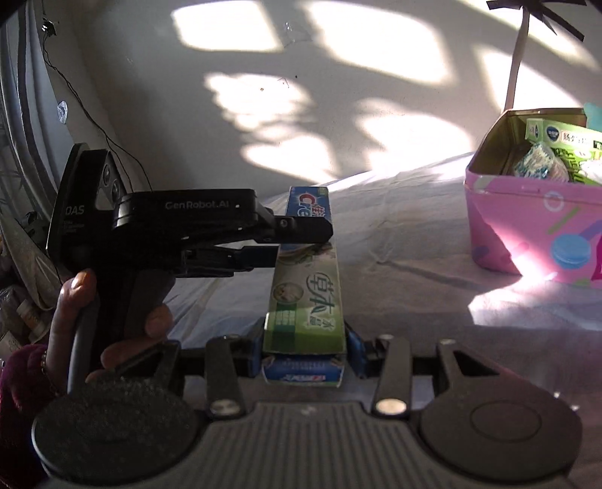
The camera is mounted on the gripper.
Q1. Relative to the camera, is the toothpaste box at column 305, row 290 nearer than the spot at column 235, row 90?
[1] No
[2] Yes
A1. [2] Yes

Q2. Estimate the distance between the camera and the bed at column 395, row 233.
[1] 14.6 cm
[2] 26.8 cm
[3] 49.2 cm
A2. [2] 26.8 cm

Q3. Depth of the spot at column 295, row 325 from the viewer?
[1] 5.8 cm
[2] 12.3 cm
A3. [2] 12.3 cm

